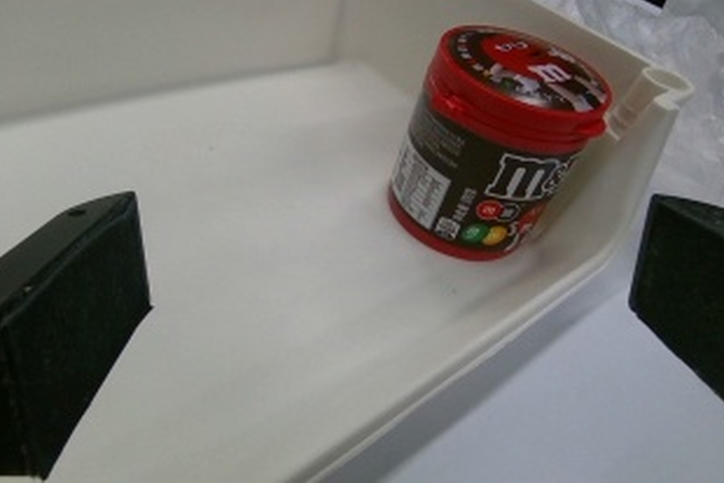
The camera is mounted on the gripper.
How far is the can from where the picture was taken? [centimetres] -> 16.2 cm.
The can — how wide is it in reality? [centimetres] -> 6.0 cm.
